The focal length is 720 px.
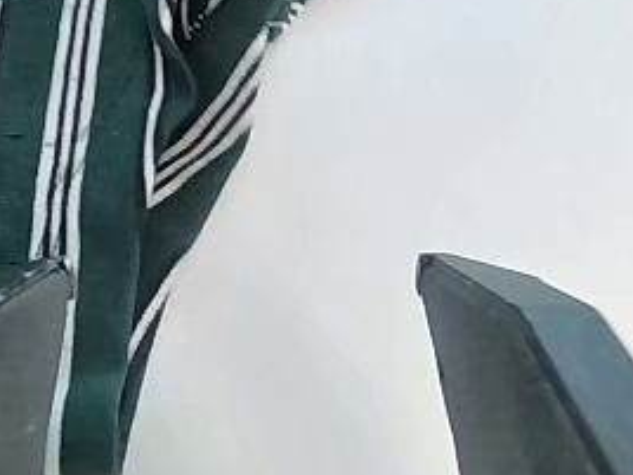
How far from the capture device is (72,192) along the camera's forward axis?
0.137 m

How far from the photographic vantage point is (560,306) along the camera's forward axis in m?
0.078

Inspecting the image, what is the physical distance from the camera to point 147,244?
0.457 ft

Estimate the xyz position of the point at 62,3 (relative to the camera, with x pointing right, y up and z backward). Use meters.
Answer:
(-0.059, 0.054, -0.161)

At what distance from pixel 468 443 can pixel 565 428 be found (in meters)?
0.024

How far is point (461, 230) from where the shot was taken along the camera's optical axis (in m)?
0.168

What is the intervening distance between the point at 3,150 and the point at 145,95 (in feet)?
0.105

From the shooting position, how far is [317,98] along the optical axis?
0.176 m

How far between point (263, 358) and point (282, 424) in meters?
0.013

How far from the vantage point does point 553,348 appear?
0.232 feet

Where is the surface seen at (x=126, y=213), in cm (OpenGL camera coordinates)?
(-3.8, 0.5, -13.8)

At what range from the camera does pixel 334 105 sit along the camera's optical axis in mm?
177

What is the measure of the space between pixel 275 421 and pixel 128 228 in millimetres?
47

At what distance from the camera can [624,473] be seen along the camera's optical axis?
60 millimetres

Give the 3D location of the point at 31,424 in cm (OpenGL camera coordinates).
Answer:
(-3.4, -2.3, -8.3)

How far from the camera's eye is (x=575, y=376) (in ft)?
0.222

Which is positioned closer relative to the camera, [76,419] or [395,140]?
[76,419]

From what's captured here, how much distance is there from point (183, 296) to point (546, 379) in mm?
84

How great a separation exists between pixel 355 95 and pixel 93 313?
88 millimetres

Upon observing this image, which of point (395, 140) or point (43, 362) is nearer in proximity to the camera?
point (43, 362)
